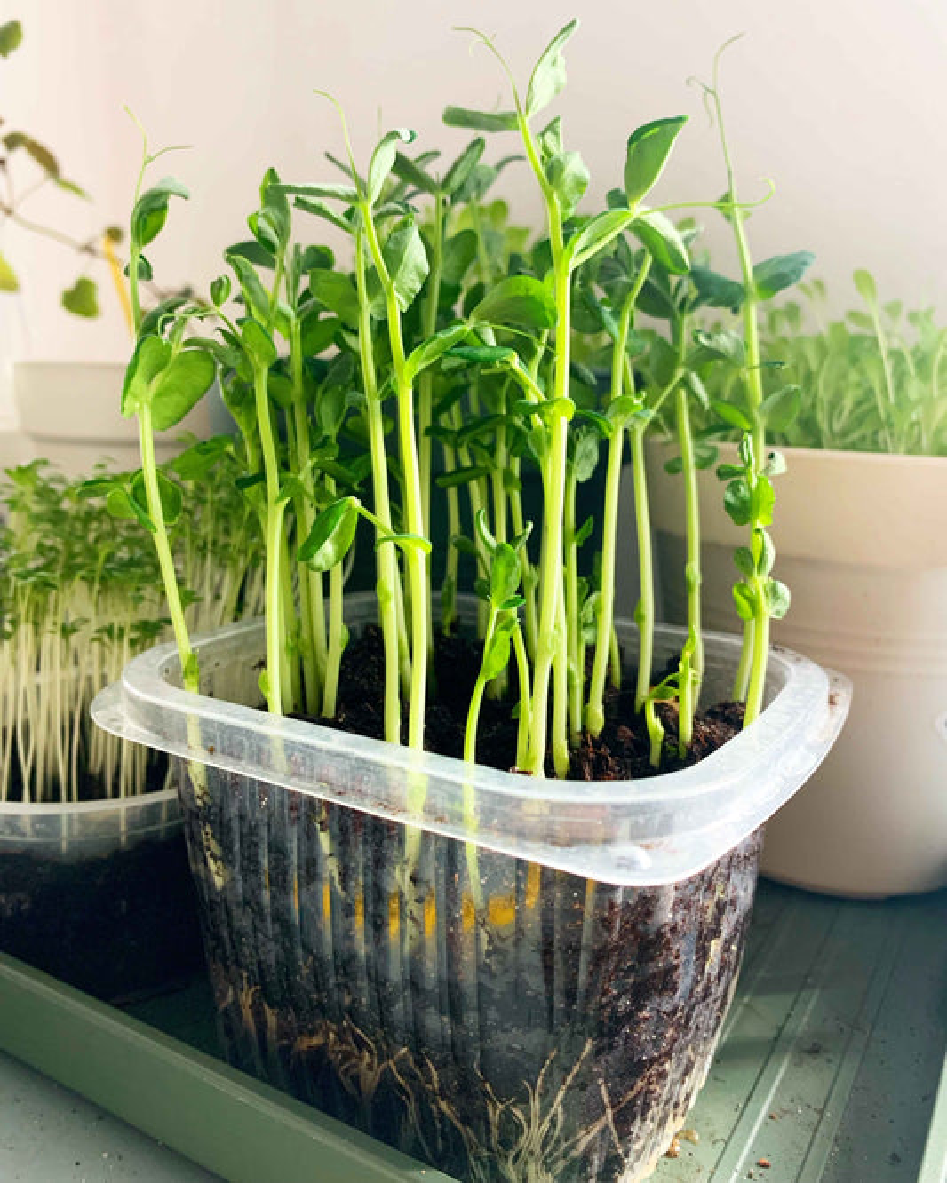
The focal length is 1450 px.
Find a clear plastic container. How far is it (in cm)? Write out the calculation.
Position in the image: (473, 919)
Edges: (100, 722), (734, 972)
Size in the image = sqrt((734 - 100)^2 + (972 - 722)^2) = 682 px
Physical size ≈ 13.8 cm
Depth = focal length * physical size / size in the image = 1450 * 13.8 / 682 = 29.3 cm
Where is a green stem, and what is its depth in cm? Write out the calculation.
Position in the image: (759, 428)
Edges: (716, 87), (759, 711)
Size in the image = sqrt((759 - 716)^2 + (711 - 87)^2) = 625 px
Physical size ≈ 13.7 cm
Depth = focal length * physical size / size in the image = 1450 * 13.7 / 625 = 31.8 cm
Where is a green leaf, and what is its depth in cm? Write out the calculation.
Position in the image: (549, 71)
Edges: (530, 116), (572, 20)
Size in the image = sqrt((572 - 530)^2 + (116 - 20)^2) = 105 px
Physical size ≈ 2.0 cm
Depth = focal length * physical size / size in the image = 1450 * 2.0 / 105 = 27.6 cm
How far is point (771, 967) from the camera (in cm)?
37.7
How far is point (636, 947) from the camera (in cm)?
28.3
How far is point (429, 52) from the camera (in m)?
0.476
